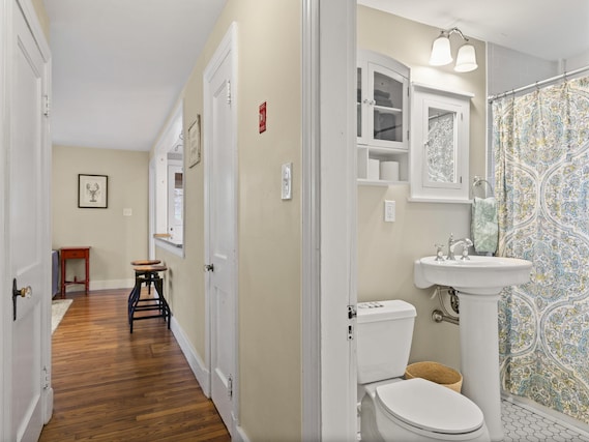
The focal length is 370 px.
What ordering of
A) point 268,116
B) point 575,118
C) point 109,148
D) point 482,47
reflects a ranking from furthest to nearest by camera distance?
point 109,148 → point 482,47 → point 575,118 → point 268,116

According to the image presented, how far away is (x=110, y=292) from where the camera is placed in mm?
5837

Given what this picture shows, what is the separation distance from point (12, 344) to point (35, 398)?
63cm

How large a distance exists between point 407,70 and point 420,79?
0.16 metres

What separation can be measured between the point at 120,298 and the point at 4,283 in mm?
4393

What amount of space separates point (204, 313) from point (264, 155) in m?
1.43

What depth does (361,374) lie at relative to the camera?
74.0 inches

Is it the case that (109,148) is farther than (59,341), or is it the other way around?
(109,148)

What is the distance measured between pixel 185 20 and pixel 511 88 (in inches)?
87.4

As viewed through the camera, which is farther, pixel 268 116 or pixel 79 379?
pixel 79 379

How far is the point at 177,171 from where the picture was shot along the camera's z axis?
664 cm

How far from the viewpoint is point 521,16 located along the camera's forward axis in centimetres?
221

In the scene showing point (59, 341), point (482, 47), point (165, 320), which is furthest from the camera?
point (165, 320)

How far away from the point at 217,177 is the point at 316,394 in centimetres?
152

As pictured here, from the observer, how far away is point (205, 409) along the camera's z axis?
7.40 ft

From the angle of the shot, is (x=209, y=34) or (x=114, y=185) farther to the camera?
(x=114, y=185)

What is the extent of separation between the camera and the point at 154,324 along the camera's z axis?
13.3 ft

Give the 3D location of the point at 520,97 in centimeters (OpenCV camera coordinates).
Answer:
(142, -78, 235)

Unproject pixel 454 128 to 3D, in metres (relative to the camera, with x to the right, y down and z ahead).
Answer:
(1.05, -0.60, 2.44)

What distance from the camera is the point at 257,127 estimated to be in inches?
63.7

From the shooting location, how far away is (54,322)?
4027 mm

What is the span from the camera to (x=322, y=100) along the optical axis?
1115 millimetres

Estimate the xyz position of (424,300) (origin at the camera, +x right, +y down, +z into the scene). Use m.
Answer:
(0.81, 0.50, 2.32)
